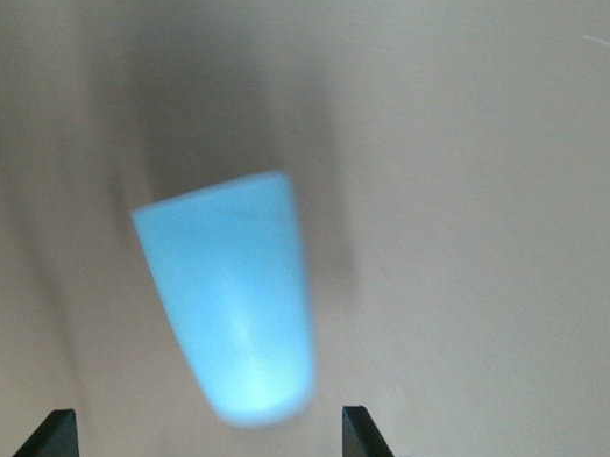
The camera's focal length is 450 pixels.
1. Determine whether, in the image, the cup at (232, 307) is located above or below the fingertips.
Above
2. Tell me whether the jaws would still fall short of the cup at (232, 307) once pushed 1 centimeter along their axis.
Yes
